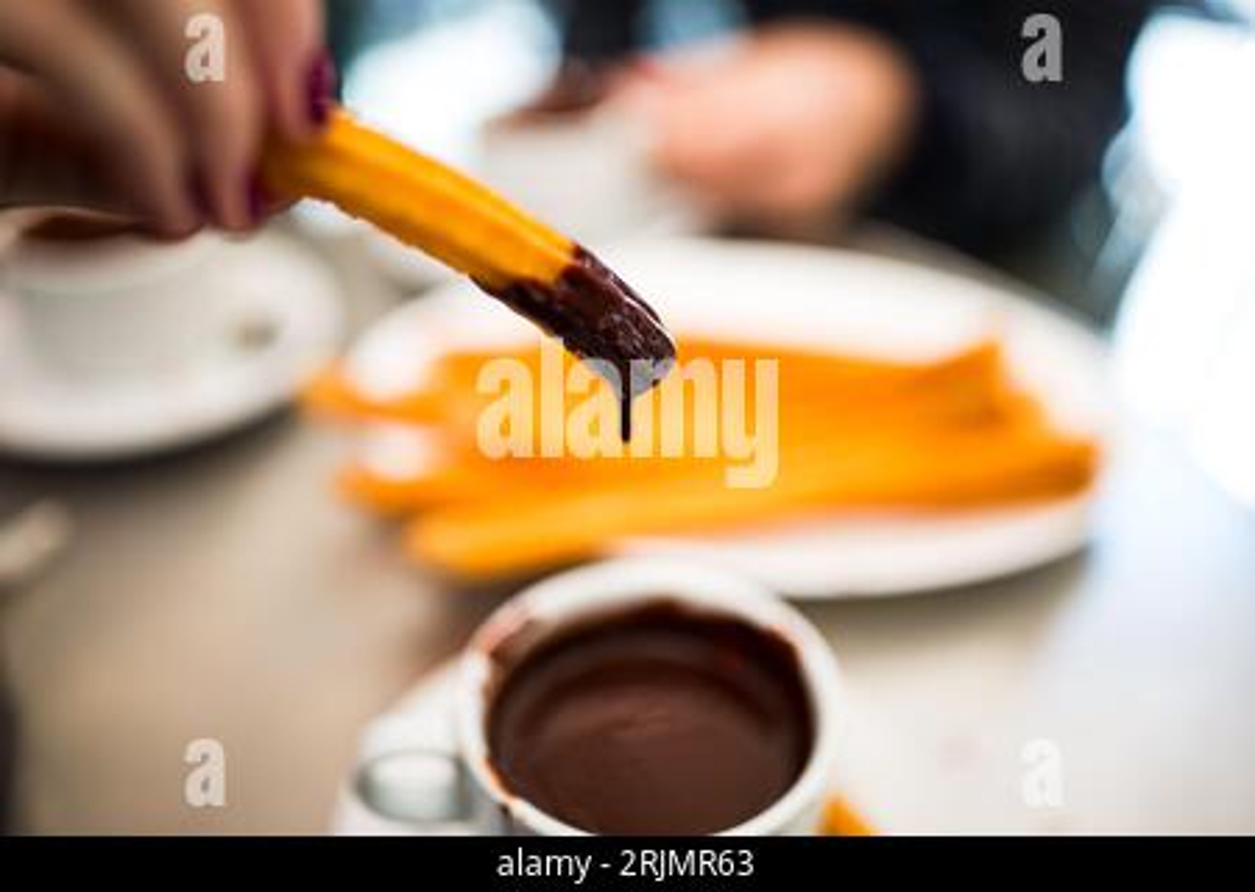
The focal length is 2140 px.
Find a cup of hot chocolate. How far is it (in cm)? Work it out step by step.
Location: (631, 712)
Opposite edges: (363, 767), (838, 678)
Apparent size = √((838 - 363)² + (767 - 678)²) = 483 px
Real size ≈ 9.9 cm
Distance = focal length × real size / apparent size = 2140 × 9.9 / 483 = 43.9 cm
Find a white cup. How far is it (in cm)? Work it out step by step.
Location: (534, 625)
Opposite edges: (361, 770), (824, 642)
Apparent size = √((824 - 361)² + (770 - 642)²) = 480 px
Real size ≈ 9.7 cm
Distance = focal length × real size / apparent size = 2140 × 9.7 / 480 = 43.2 cm
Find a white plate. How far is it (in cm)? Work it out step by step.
Location: (835, 324)
Opposite edges: (400, 308), (1103, 430)
Apparent size = √((1103 - 400)² + (430 - 308)²) = 714 px
Real size ≈ 20.5 cm
Distance = focal length × real size / apparent size = 2140 × 20.5 / 714 = 61.4 cm
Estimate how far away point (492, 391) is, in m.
0.566
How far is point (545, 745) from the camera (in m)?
0.437
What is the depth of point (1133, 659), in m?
0.528
